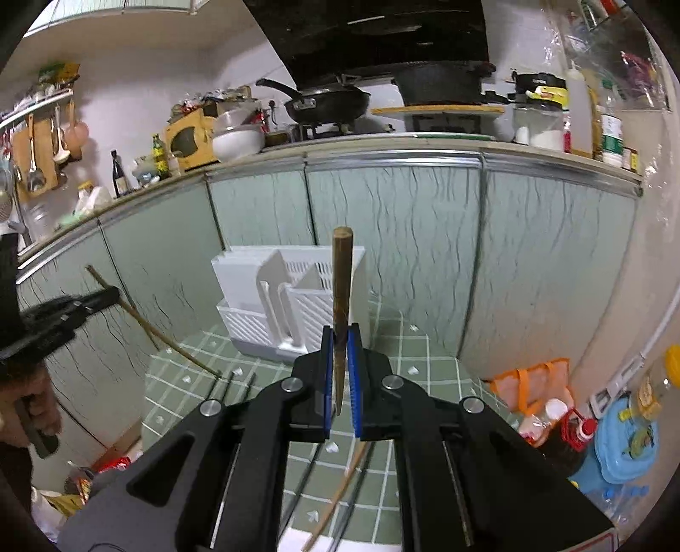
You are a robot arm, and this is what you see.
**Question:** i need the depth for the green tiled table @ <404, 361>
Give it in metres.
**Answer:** 0.404 metres

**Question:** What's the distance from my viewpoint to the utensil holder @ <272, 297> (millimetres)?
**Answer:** 353 millimetres

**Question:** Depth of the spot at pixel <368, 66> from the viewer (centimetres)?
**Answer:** 86.2 centimetres

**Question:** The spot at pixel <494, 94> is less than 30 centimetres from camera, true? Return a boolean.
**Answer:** false

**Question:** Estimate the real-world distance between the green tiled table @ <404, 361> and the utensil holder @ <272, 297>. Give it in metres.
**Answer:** 0.235 metres

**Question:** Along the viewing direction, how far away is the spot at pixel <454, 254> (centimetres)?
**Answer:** 58.7 centimetres

